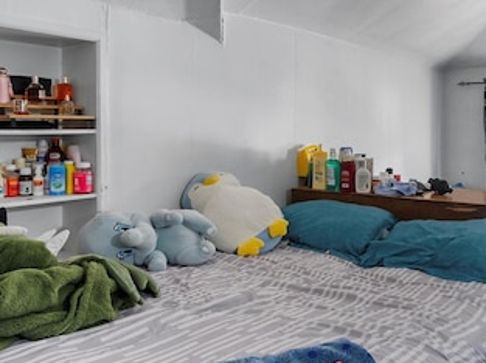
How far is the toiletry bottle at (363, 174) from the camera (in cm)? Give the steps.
Edges: (363, 156), (363, 193)
Real size ≈ 20.1 cm
Size in pixels = 193 − 156 = 37 px
Focal length ≈ 500 px
Distance from the camera = focal length × real size ÷ size in pixels = 500 × 20.1 ÷ 37 = 271.6 cm
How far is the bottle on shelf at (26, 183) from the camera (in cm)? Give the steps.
Edges: (25, 166), (25, 196)
Real size ≈ 12.2 cm
Size in pixels = 196 − 166 = 30 px
Distance from the camera = focal length × real size ÷ size in pixels = 500 × 12.2 ÷ 30 = 203.3 cm
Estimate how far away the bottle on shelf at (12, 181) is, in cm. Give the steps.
Edges: (12, 164), (11, 197)
Real size ≈ 13.1 cm
Size in pixels = √((12 − 11)² + (197 − 164)²) = 33 px
Distance from the camera = focal length × real size ÷ size in pixels = 500 × 13.1 ÷ 33 = 198.5 cm
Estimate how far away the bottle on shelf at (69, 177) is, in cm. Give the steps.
Edges: (69, 159), (71, 194)
Real size ≈ 14.6 cm
Size in pixels = √((71 − 69)² + (194 − 159)²) = 35 px
Distance from the camera = focal length × real size ÷ size in pixels = 500 × 14.6 ÷ 35 = 208.6 cm
